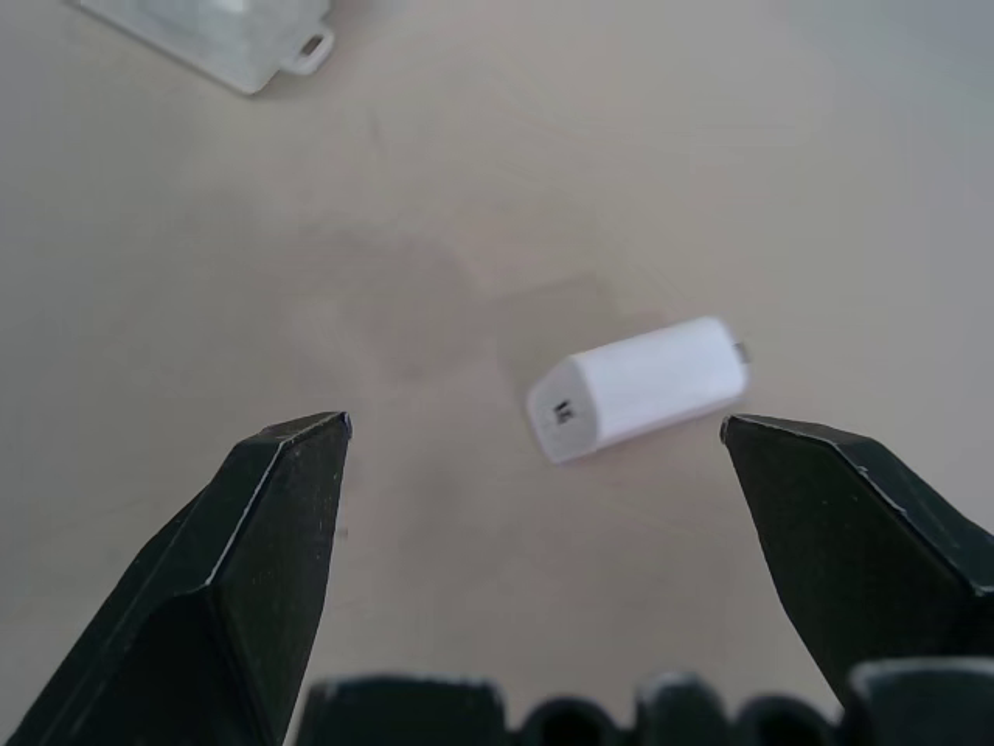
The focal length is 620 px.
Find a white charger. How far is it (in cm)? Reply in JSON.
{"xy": [636, 392], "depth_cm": 14.4}
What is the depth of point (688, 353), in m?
0.15
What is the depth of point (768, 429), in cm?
8.9
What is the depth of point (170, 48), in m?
0.17
